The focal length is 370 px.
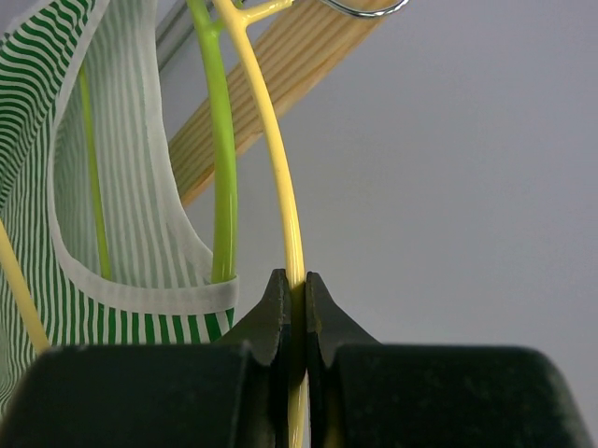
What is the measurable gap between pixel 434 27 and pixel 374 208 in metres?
0.178

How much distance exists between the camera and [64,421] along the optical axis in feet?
0.097

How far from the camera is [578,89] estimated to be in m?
0.288

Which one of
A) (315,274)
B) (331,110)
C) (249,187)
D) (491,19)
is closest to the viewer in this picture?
(315,274)

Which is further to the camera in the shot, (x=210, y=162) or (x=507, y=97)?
(x=507, y=97)

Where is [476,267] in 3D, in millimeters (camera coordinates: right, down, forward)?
(166, 38, 349)

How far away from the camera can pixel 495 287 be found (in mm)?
344

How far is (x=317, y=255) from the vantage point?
0.442m

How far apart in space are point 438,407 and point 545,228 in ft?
1.143

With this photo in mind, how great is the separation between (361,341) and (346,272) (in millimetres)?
354

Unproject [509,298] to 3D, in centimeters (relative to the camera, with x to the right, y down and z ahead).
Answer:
(19.3, 6.6, 33.9)

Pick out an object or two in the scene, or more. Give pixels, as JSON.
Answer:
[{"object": "green hanger", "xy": [220, 187]}, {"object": "thin yellow hanger", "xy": [279, 161]}]

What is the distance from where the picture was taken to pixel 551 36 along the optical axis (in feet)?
0.951

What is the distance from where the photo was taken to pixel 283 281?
122 millimetres

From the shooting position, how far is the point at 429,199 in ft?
1.180

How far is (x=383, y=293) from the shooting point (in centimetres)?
40.6

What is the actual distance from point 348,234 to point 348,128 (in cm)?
11.6

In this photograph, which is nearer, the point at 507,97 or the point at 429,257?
the point at 507,97
